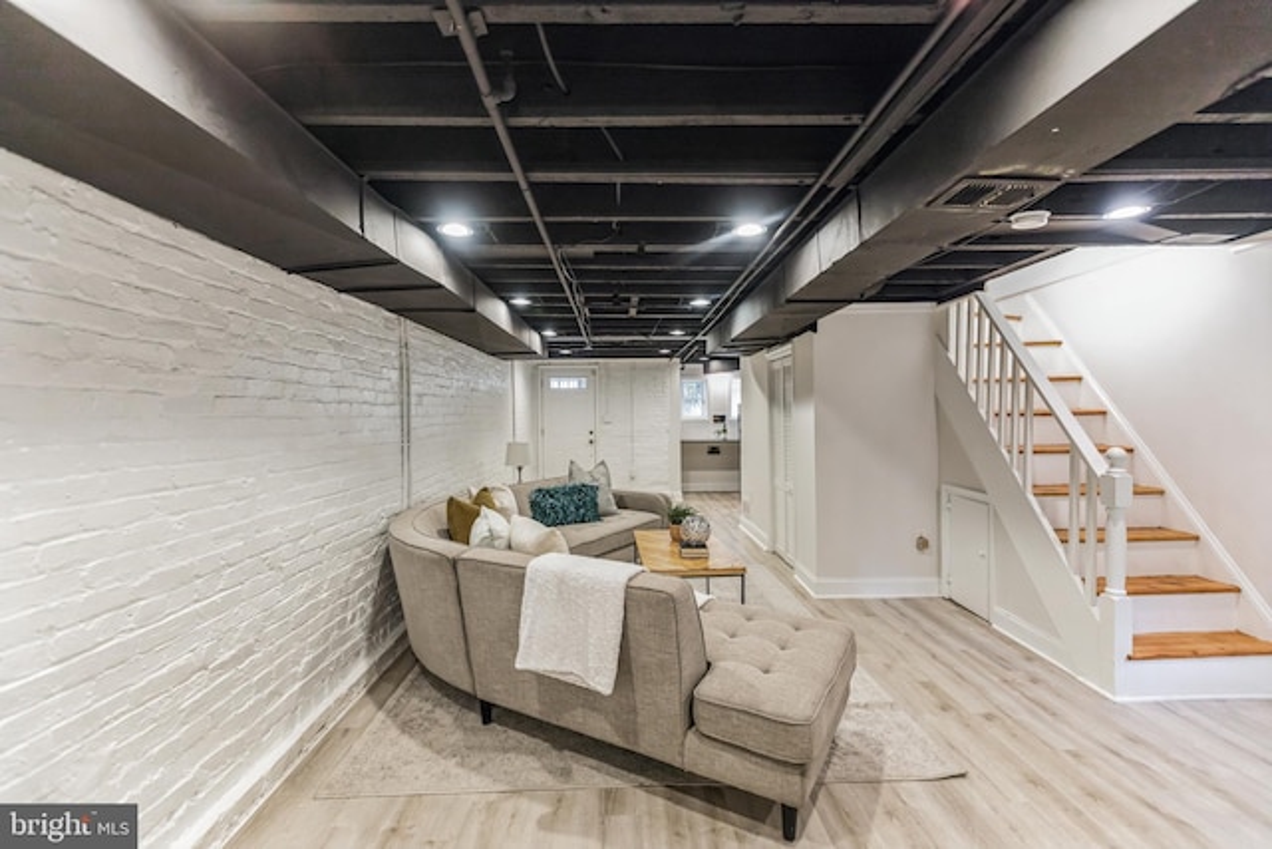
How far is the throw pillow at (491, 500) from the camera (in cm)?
378.1
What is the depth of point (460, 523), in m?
2.990
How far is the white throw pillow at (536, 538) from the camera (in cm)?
241.6
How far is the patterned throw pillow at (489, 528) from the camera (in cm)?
266.1
